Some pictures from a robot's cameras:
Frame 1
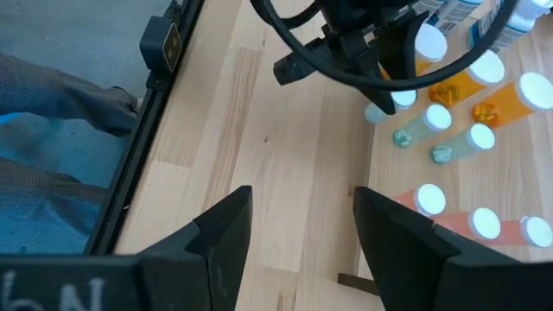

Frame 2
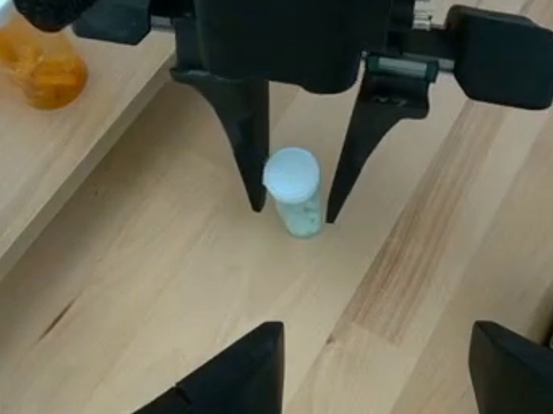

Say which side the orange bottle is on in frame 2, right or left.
left
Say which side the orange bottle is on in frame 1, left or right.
right
